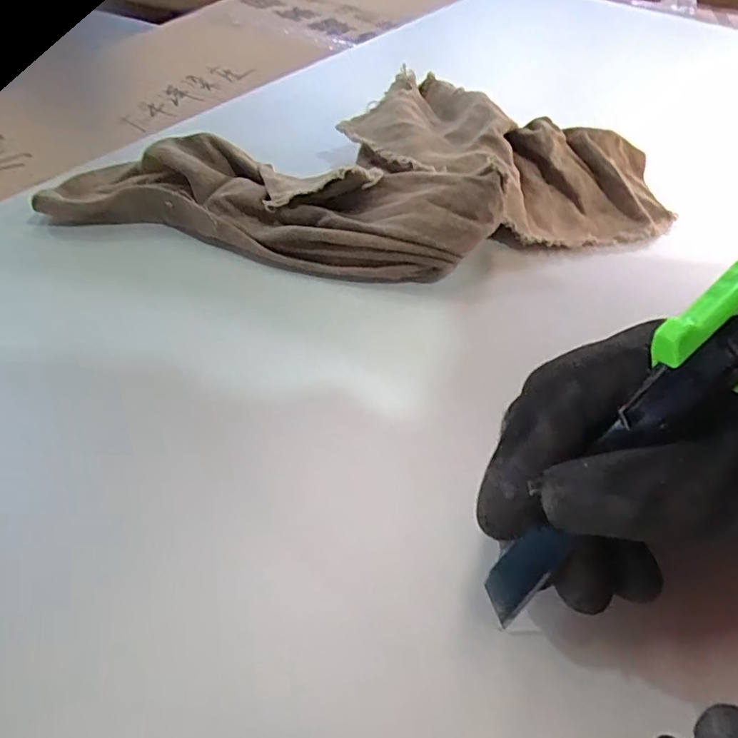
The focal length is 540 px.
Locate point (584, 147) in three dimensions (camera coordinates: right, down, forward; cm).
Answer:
(14.6, -15.0, 36.8)

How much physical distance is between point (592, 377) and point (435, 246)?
0.137 meters

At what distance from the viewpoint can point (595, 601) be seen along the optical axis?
16.4 centimetres

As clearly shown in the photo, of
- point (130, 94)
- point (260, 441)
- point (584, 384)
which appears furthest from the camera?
point (130, 94)

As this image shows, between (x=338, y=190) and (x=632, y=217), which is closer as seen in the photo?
(x=338, y=190)

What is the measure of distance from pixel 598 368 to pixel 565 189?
0.792ft

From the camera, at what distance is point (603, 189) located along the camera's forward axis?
1.193ft

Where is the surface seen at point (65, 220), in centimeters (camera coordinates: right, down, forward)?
(-16.1, -7.8, 28.8)

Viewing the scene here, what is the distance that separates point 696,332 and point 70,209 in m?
0.288

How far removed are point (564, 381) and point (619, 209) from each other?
24.5cm

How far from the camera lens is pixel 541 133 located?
35.6cm

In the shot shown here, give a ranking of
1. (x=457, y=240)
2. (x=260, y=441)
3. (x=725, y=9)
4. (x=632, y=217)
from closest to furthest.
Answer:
(x=260, y=441)
(x=457, y=240)
(x=632, y=217)
(x=725, y=9)

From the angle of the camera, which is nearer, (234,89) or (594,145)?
(594,145)

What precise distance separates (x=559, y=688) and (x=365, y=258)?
201 millimetres

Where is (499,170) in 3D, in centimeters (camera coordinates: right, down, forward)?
(6.7, -10.1, 27.7)

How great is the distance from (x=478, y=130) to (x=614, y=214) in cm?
10.3

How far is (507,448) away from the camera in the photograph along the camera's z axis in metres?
0.160

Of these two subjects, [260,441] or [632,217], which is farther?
[632,217]

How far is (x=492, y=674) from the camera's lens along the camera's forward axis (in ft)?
0.543

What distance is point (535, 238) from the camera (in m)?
0.316

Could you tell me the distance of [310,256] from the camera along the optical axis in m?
0.285

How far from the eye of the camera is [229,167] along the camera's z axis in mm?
313

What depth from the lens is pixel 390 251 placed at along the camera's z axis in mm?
276
